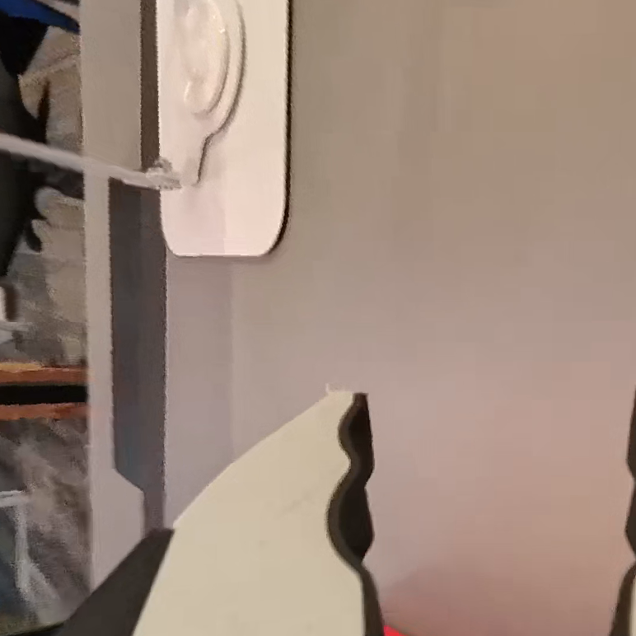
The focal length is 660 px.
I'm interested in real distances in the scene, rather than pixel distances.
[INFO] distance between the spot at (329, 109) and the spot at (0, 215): 1558 mm
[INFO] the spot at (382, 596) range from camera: 321 mm
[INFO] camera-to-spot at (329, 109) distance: 370 mm
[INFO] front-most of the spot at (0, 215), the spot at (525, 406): The spot at (525, 406)
